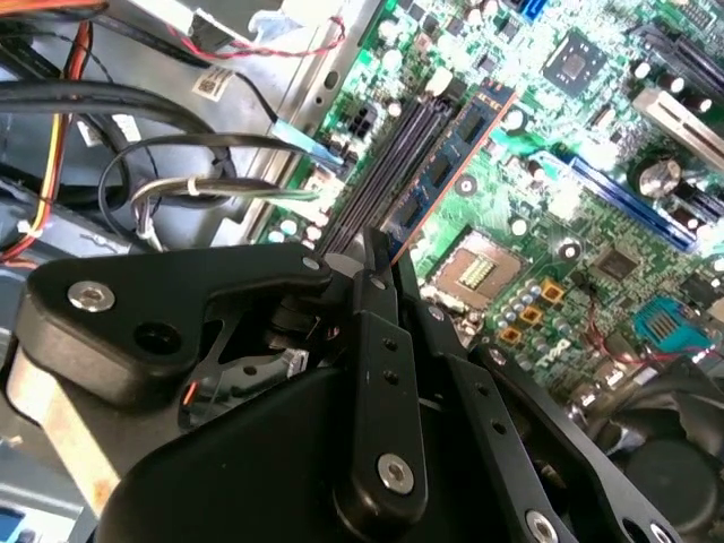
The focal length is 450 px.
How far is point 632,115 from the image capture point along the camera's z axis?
216 millimetres

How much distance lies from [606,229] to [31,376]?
26.2 centimetres

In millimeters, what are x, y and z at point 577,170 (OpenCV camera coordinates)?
(107, -49, 219)

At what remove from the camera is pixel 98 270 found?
0.238 feet

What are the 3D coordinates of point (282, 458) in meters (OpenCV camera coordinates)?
(-0.011, 0.027, 0.064)

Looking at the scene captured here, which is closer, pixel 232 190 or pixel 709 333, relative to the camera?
pixel 232 190

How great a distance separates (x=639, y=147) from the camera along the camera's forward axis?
0.734 feet

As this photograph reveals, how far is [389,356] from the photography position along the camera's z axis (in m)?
0.087

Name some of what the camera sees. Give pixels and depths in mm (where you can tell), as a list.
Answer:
- ram (458, 140)
- green motherboard (588, 148): 224 mm

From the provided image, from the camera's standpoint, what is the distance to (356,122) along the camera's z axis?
0.700 feet

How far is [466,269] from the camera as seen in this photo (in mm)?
260

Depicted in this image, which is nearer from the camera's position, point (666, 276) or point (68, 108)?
point (68, 108)

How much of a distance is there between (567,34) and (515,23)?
0.080 ft

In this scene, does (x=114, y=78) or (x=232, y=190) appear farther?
(x=114, y=78)

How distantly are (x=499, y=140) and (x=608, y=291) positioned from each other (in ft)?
0.395

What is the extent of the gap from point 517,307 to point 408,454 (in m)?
0.218

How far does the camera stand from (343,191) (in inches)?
9.12

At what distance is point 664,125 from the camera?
0.659ft
